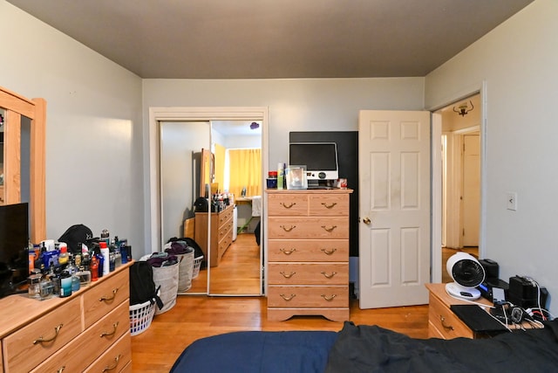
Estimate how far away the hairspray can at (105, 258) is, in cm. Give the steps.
Edges: (103, 241), (107, 274)
Real span ≈ 19.3 cm
Span in pixels = √((107 − 103)² + (274 − 241)²) = 33 px
Focal length ≈ 260 px
Distance = focal length × real span ÷ span in pixels = 260 × 19.3 ÷ 33 = 152.1 cm
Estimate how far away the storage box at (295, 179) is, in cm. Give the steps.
Edges: (296, 165), (296, 190)
Real span ≈ 24.1 cm
Span in pixels = 190 − 165 = 25 px
Distance = focal length × real span ÷ span in pixels = 260 × 24.1 ÷ 25 = 250.6 cm
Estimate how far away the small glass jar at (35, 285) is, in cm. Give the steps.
Edges: (35, 273), (33, 298)
Real span ≈ 11.6 cm
Span in pixels = √((35 − 33)² + (298 − 273)²) = 25 px
Distance = focal length × real span ÷ span in pixels = 260 × 11.6 ÷ 25 = 120.6 cm
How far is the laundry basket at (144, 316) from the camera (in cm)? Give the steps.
Edges: (153, 298), (131, 335)
Real span ≈ 37.1 cm
Span in pixels = √((153 − 131)² + (335 − 298)²) = 43 px
Distance = focal length × real span ÷ span in pixels = 260 × 37.1 ÷ 43 = 224.3 cm
